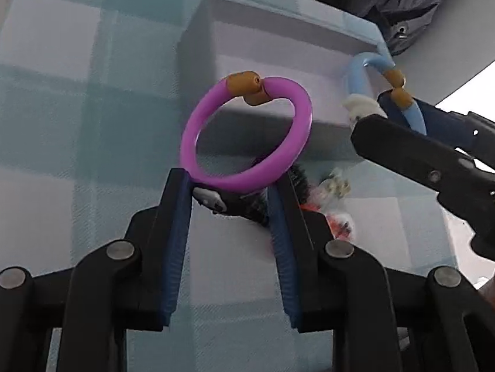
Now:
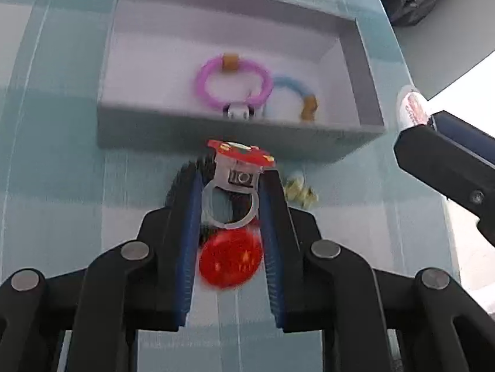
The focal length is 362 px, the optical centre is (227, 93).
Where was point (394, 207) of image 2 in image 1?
[404, 200]
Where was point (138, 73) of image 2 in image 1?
hidden
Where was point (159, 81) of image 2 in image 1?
hidden
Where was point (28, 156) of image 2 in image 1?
[114, 147]
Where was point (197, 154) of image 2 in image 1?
[261, 150]
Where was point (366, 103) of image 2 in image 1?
hidden
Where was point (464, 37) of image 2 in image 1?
[444, 66]
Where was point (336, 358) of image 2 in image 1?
on the gripper
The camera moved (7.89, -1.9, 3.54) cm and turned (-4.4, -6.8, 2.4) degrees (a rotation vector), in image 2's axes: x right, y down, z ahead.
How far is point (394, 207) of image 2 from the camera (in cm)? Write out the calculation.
In image 1: (404, 200)
Lens distortion: too large to triangulate
Depth by eye: about 26.7 cm
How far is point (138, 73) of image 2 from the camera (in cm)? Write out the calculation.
In image 1: hidden, so can't triangulate
Depth by eye: about 25.0 cm
